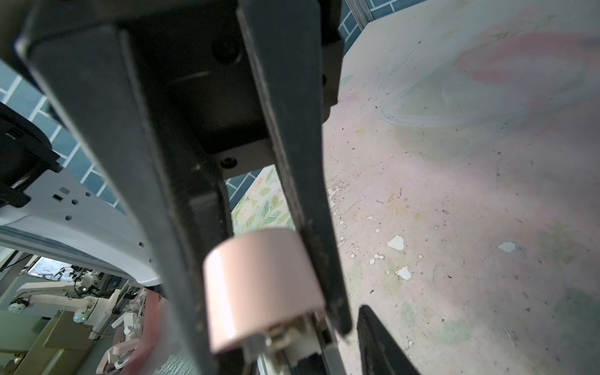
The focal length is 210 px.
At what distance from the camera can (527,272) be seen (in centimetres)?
17.7

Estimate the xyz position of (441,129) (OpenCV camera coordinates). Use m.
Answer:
(0.192, -0.088, 0.297)

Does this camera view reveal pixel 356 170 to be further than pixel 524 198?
Yes

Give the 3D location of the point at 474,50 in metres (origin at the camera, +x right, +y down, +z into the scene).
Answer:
(0.260, -0.211, 0.325)

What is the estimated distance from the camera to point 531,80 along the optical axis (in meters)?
0.248

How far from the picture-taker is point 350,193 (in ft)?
1.171

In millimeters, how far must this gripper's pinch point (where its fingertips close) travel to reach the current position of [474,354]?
179

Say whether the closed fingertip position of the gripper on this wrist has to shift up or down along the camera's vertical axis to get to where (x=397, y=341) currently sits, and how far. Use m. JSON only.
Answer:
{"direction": "down", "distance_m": 0.088}

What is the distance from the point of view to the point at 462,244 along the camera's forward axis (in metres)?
0.217

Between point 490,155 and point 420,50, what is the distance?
0.283 m

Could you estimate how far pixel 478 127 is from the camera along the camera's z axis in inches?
10.36

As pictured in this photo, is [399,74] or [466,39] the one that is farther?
[399,74]

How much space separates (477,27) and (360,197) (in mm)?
321

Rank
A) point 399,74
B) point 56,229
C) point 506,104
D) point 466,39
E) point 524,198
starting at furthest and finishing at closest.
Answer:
point 399,74
point 466,39
point 506,104
point 56,229
point 524,198

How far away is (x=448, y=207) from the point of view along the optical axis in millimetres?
243

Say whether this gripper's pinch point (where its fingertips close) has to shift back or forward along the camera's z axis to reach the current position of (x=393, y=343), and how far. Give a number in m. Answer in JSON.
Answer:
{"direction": "back", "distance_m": 0.024}

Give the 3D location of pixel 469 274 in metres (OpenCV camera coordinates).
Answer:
(0.157, 0.070, 0.202)

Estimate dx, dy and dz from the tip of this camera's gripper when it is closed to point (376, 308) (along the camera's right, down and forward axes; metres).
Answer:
(0.083, 0.070, 0.149)

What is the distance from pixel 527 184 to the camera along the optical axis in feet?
0.672

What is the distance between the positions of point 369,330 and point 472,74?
1.245ft

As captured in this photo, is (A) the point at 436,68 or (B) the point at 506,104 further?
(A) the point at 436,68

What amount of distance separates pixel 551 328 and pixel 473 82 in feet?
0.937

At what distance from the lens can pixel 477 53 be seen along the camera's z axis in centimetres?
31.7

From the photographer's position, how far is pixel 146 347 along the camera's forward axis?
56.4 cm

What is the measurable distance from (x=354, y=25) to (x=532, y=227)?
2.367 ft

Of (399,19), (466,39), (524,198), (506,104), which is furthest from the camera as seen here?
(399,19)

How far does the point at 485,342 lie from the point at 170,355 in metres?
0.614
